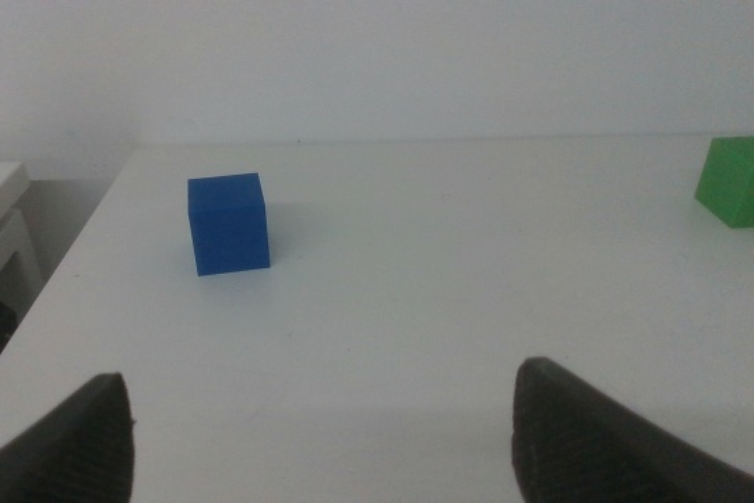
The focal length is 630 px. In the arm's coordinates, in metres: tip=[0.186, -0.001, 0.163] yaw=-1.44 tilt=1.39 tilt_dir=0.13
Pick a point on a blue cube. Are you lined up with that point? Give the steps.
Blue cube: at (231, 221)
Going straight down, the gripper lands: below the picture
Offset right in the picture: about -0.057 m
Offset up in the picture: about 0.291 m
Picture right, in the arm's axes = (cos(yaw), sin(yaw)) = (cos(-1.44), sin(-1.44)) = (0.130, -0.991)
Picture up, in the arm's axes = (-sin(yaw), cos(yaw)) = (0.991, 0.130)
Move = offset right * picture right + offset up * picture up = -0.057 * (0.130, -0.991) + 0.291 * (0.991, 0.130) = (0.281, 0.094) m
New position = tip + move = (0.186, -0.001) + (0.281, 0.094) = (0.467, 0.093) m
Length of the move = sqrt(0.281^2 + 0.094^2) = 0.296 m
Lined up (within 0.02 m)? 0.296 >= 0.02, so no
